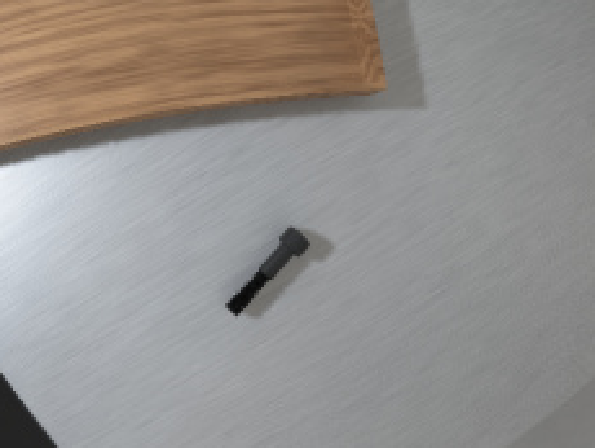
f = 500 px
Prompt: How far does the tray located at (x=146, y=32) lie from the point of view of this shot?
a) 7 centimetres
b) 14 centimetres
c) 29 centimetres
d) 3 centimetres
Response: c

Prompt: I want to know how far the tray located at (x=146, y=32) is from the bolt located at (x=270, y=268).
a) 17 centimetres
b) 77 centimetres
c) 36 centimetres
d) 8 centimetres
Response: a

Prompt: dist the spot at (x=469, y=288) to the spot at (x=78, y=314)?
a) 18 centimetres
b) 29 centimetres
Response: b

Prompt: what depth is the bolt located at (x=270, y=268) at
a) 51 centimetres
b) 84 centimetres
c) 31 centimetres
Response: c

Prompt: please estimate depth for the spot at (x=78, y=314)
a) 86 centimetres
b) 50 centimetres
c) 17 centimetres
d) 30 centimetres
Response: d

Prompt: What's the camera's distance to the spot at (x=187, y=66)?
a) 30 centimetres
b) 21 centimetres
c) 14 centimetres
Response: a

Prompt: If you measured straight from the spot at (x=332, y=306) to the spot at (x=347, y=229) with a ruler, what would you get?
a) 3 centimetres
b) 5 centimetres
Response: b

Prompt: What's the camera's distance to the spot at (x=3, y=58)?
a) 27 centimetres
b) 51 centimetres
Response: a

